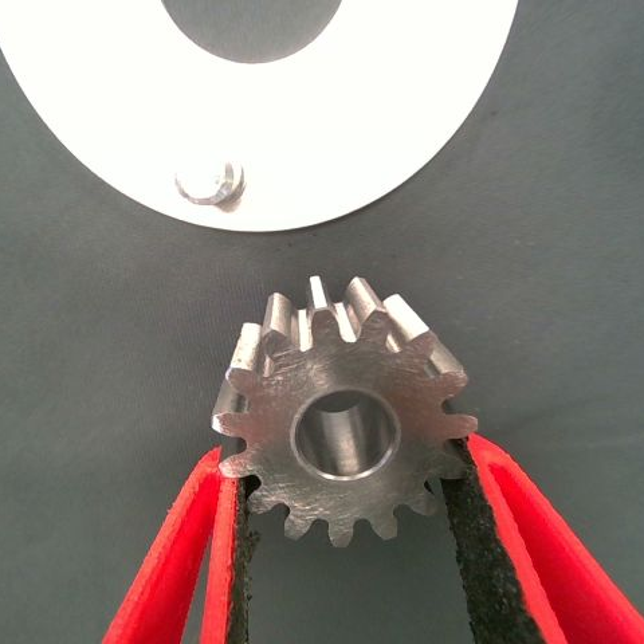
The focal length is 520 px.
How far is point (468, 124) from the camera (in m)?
0.145
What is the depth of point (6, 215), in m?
0.151
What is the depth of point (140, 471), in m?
0.176
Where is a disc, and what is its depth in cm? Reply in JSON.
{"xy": [326, 126], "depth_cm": 13.9}
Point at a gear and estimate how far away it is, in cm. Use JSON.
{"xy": [297, 399], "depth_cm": 7.9}
